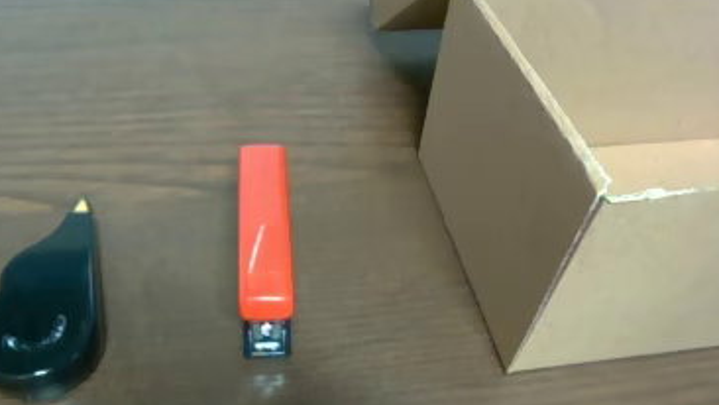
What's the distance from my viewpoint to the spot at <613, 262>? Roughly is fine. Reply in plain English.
Seen from the camera, the spot at <613, 262> lies at a depth of 21 cm.
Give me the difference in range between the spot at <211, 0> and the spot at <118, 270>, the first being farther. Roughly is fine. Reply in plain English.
From the viewpoint, the spot at <211, 0> is farther than the spot at <118, 270> by approximately 18 cm.
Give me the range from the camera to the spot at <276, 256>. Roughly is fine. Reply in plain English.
The spot at <276, 256> lies at roughly 23 cm from the camera.
